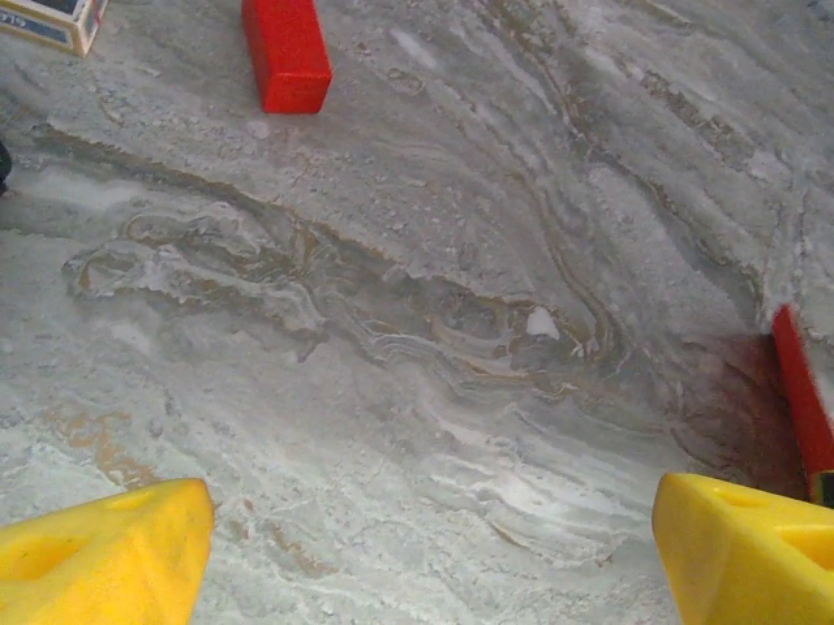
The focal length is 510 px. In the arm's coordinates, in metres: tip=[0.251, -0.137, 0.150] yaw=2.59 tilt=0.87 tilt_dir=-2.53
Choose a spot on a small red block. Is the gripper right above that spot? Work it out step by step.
Small red block: at (287, 52)
Where the gripper would land: (291, 496)
Offset right in the image ≈ -0.024 m
Offset up in the image ≈ 0.194 m
Image right, in the arm's axes = (cos(yaw), sin(yaw)) = (cos(2.59), sin(2.59)) = (-0.852, 0.524)
Image up, in the arm's axes = (-sin(yaw), cos(yaw)) = (-0.524, -0.852)
Move = offset right · image right + offset up · image up = -0.024 · (-0.852, 0.524) + 0.194 · (-0.524, -0.852) = (-0.081, -0.178) m
Goal = tip + move = (0.251, -0.137) + (-0.081, -0.178) = (0.170, -0.315) m
Distance to move = √((-0.081)² + (-0.178)²) = 0.196 m
Lined up (within 0.02 m)? 0.196 ≥ 0.02, so no
